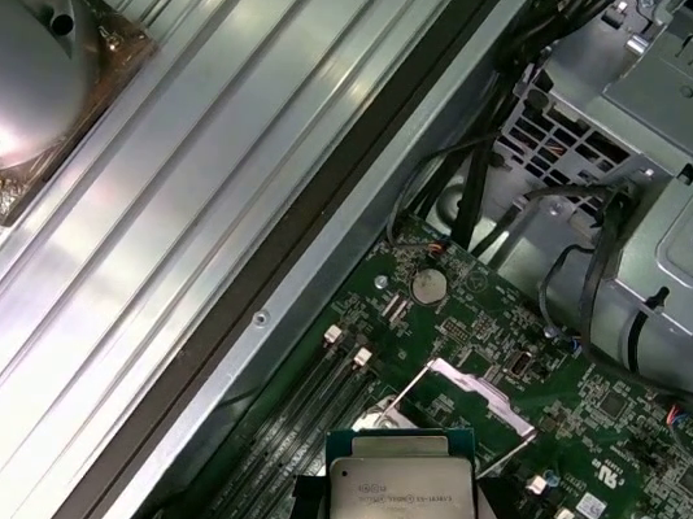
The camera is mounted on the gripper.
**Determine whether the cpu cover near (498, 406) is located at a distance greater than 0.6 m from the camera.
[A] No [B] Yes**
[A] No

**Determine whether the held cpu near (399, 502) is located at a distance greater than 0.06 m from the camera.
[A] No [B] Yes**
[B] Yes

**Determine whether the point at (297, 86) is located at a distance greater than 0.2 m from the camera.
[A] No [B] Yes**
[B] Yes

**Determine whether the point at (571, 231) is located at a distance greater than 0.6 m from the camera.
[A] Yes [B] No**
[B] No

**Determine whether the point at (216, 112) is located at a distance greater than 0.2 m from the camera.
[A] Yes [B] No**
[A] Yes

